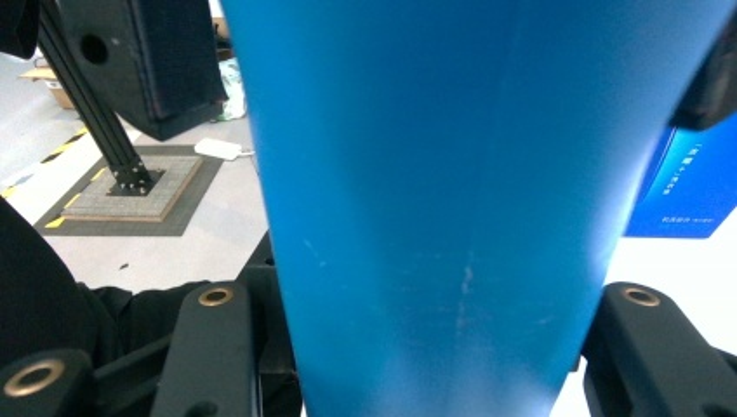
<question>Can you measure the surface at (202, 381) to the surface at (350, 372)? Reply in plain English.</question>
<answer>distance from the surface at (202, 381) to the surface at (350, 372) is roughly 2 cm</answer>
<question>Which sits closer to the camera, the surface at (202, 381) or the surface at (18, 261), in this frame? Reply in plain English.</question>
<answer>Of the surface at (202, 381) and the surface at (18, 261), the camera is closer to the surface at (202, 381).</answer>
<question>Give me the range from the camera to the surface at (318, 325). Reply in plain English.</question>
<answer>The surface at (318, 325) appears at a camera distance of 6 cm.</answer>
<question>in the picture how much farther away the surface at (110, 313) is than the surface at (350, 372)
Reply in plain English.</question>
<answer>Along the optical axis, the surface at (110, 313) is offset behind the surface at (350, 372) by 34 cm.</answer>
<question>Which has more distance from the camera: the surface at (202, 183) or the surface at (308, 134)? Reply in plain English.</question>
<answer>Seen from the camera, of the surface at (308, 134) and the surface at (202, 183) the further one is the surface at (202, 183).</answer>
